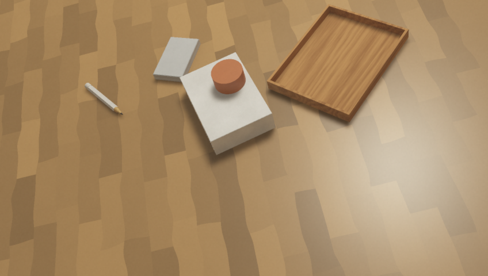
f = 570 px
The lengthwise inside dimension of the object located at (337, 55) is 16.2 cm.
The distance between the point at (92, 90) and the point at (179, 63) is 14.1 cm.
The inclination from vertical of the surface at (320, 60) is 90°.
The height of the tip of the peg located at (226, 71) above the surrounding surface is 2.3 cm.
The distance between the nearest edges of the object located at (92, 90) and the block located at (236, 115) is 9.8 cm.
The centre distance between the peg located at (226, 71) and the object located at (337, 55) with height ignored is 15.6 cm.
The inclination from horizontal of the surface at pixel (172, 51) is 0°.
